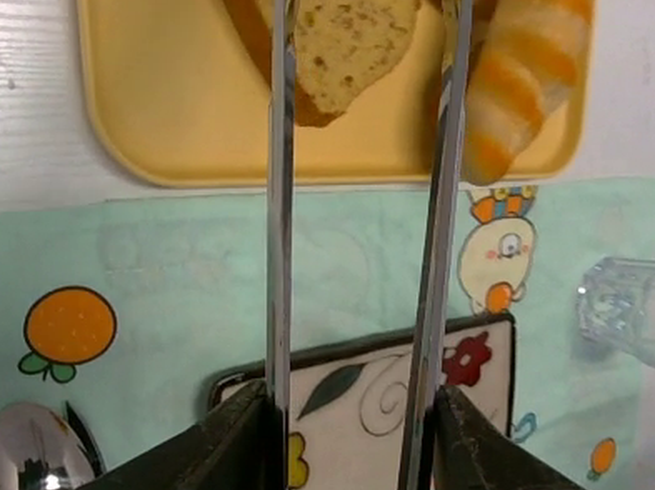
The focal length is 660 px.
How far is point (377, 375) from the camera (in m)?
0.361
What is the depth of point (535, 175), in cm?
40.6
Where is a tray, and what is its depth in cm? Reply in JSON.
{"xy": [175, 92], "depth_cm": 27.0}
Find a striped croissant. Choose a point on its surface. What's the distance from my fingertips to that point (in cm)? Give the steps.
Where the fingertips would meet: at (352, 398), depth ~ 14.9 cm
Striped croissant: at (527, 69), depth ~ 31.0 cm
Ahead = object depth - fingertip depth = 31.0 - 14.9 = 16.1 cm
Right of the fingertips ~ 7.8 cm
Down from the fingertips ~ -13.8 cm
Distance = sqrt(ahead**2 + right**2 + down**2) = sqrt(16.1**2 + 7.8**2 + (-13.8)**2) = 22.6 cm
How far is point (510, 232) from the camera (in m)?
0.423
